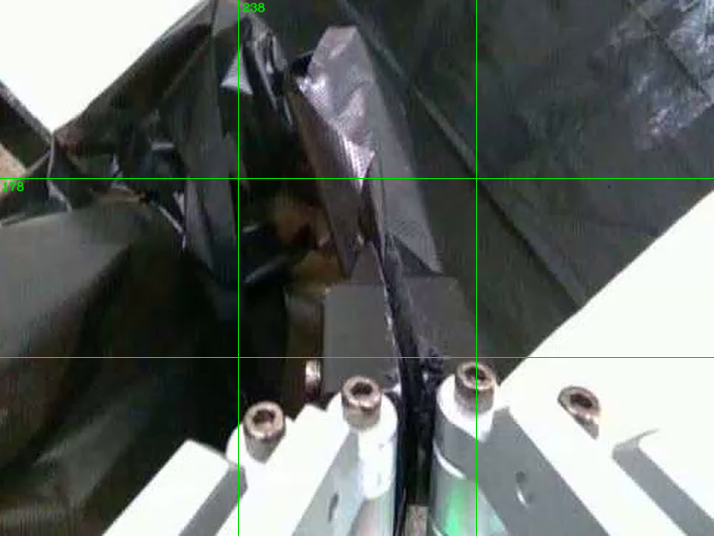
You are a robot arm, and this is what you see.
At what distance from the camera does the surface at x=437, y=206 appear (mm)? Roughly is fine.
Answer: About 376 mm.
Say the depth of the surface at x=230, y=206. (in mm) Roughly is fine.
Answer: About 145 mm.
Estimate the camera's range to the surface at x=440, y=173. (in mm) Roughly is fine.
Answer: About 367 mm.
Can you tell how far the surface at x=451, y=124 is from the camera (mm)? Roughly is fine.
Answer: About 352 mm.
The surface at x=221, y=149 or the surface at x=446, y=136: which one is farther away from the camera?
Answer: The surface at x=446, y=136.
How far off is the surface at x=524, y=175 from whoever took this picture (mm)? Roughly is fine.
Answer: About 354 mm.
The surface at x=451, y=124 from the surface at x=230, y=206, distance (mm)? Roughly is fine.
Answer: About 242 mm.
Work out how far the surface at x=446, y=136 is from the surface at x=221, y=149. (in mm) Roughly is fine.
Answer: About 243 mm.
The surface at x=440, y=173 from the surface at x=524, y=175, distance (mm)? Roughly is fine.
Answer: About 60 mm.
